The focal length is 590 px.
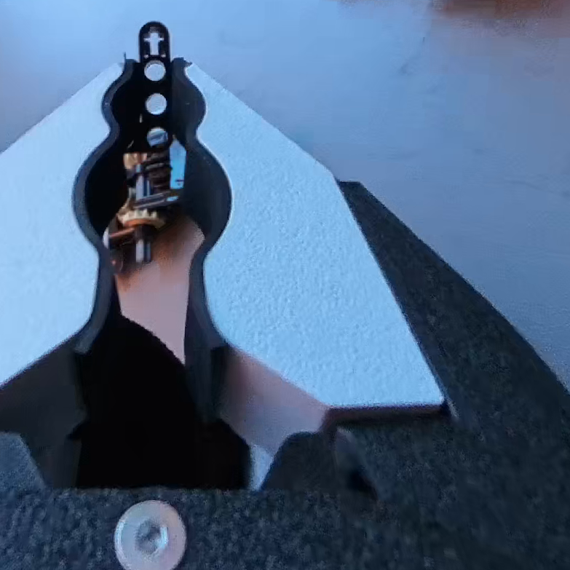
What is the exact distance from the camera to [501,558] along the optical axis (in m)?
0.061

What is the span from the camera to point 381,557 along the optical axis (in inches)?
2.32

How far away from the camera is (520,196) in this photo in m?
0.142

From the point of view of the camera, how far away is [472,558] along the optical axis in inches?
2.39
